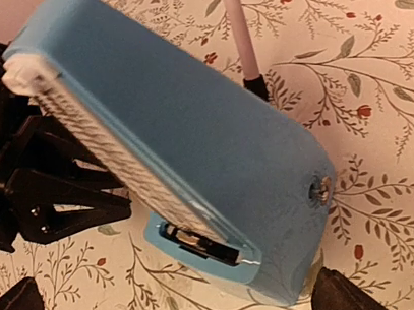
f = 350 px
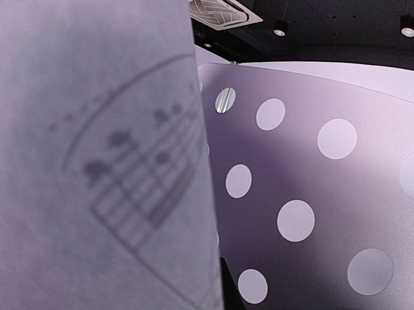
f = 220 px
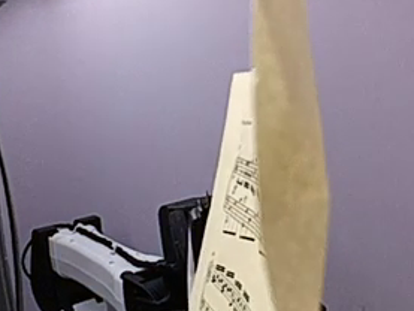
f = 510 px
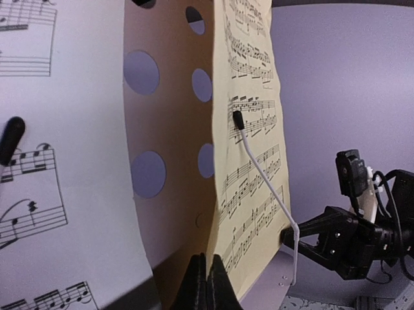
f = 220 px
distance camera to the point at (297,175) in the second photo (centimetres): 10.1
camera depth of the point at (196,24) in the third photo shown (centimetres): 71.1
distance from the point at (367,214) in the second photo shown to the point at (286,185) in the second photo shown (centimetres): 4.3
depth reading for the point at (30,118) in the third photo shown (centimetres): 73.7
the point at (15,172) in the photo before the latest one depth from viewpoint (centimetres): 75.0
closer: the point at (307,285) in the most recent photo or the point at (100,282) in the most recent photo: point at (100,282) in the most recent photo
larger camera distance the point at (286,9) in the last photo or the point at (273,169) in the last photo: point at (286,9) in the last photo
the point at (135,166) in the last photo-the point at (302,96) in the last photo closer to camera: point at (135,166) in the last photo
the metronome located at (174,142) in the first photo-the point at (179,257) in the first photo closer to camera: metronome located at (174,142) in the first photo
